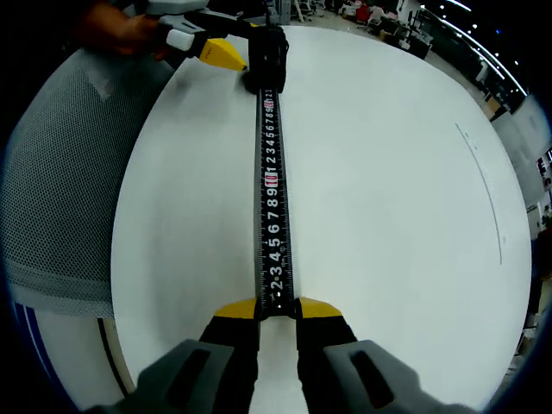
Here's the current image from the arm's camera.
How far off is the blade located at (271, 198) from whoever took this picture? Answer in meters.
0.140
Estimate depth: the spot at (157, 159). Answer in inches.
6.6
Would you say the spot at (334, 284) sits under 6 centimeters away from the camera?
Nope
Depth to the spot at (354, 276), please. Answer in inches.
5.3
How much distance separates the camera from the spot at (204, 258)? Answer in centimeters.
13.7
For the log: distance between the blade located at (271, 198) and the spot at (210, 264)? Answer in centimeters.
7.2
